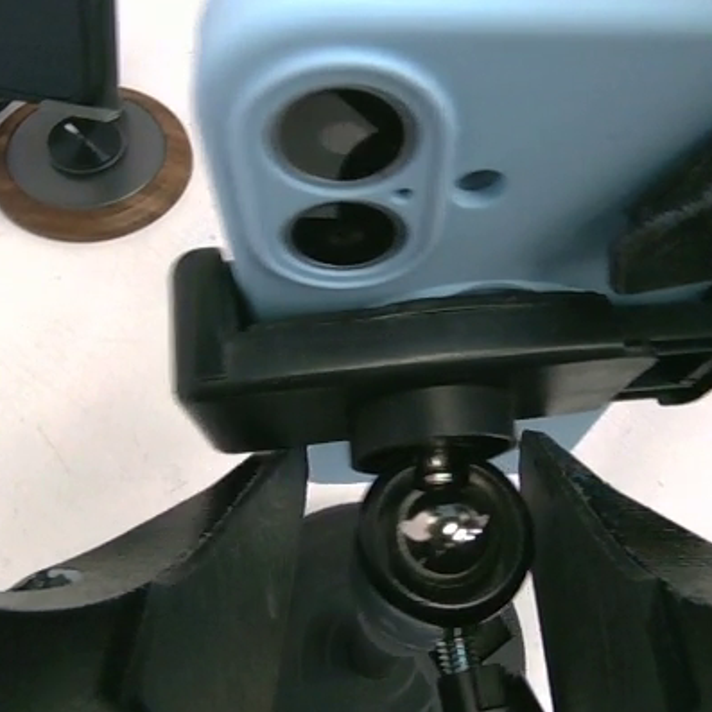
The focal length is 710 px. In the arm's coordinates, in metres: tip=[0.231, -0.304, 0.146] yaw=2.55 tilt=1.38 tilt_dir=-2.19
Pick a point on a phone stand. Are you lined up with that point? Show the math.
Phone stand: pixel (451, 357)
Where the gripper would land, going straight down: (410, 447)
Offset right in the image ≈ -0.001 m
Offset up in the image ≈ -0.009 m (measured parallel to the ground, though from here the point appears above the landing spot)
Image right, in the arm's axes = (cos(yaw), sin(yaw)) = (cos(2.55), sin(2.55)) = (-0.830, 0.558)
Image up, in the arm's axes = (-sin(yaw), cos(yaw)) = (-0.558, -0.830)
Move = offset right × image right + offset up × image up = -0.001 × (-0.830, 0.558) + (-0.009) × (-0.558, -0.830) = (0.006, 0.007) m
Target = tip + move = (0.231, -0.304) + (0.006, 0.007) = (0.237, -0.297) m
Distance to move = √(0.006² + 0.007²) = 0.009 m
Lined up (within 0.02 m)? 0.009 < 0.02, so yes
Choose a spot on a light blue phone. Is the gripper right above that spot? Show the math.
Light blue phone: pixel (522, 124)
Where the gripper would land, going straight down: (410, 447)
Offset right in the image ≈ 0.002 m
Offset up in the image ≈ 0.003 m
Image right, in the arm's axes = (cos(yaw), sin(yaw)) = (cos(2.55), sin(2.55)) = (-0.830, 0.558)
Image up, in the arm's axes = (-sin(yaw), cos(yaw)) = (-0.558, -0.830)
Move = offset right × image right + offset up × image up = 0.002 × (-0.830, 0.558) + 0.003 × (-0.558, -0.830) = (-0.003, -0.001) m
Target = tip + move = (0.231, -0.304) + (-0.003, -0.001) = (0.228, -0.305) m
Distance to move = √((-0.003)² + (-0.001)²) = 0.003 m
Lined up (within 0.02 m)? 0.003 < 0.02, so yes
